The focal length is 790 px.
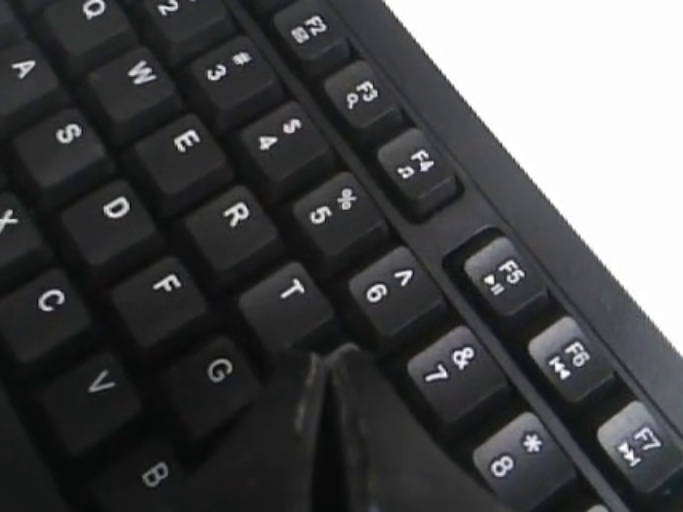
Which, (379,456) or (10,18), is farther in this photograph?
(10,18)

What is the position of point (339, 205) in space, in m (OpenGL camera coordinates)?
(0.000, 0.010, -0.155)

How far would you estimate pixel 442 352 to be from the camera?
14.7 centimetres

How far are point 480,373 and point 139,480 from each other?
6.4 centimetres

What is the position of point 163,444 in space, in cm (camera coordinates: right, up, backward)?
(-3.1, -3.3, -14.0)

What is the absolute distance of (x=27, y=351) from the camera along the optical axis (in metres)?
0.143

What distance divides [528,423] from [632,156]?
3.19 inches

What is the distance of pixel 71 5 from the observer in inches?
6.52

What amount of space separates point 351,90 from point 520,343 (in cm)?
6.1

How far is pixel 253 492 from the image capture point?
0.076m

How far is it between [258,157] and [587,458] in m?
0.083

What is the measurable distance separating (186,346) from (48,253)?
0.032 metres

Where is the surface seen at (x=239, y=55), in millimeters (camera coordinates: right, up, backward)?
(-22, 42, -164)

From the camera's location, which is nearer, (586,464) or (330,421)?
(330,421)

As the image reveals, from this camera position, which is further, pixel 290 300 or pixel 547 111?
pixel 547 111

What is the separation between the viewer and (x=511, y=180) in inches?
6.39

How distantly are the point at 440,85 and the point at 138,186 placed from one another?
0.067 metres

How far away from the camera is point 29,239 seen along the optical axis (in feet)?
0.491

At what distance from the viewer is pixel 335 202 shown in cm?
15.6

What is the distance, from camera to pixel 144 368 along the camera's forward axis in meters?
0.145

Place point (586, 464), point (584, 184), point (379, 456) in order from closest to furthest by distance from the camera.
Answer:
point (379, 456) < point (586, 464) < point (584, 184)

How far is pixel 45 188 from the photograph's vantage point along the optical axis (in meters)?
0.153

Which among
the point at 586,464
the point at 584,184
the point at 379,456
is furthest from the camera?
the point at 584,184
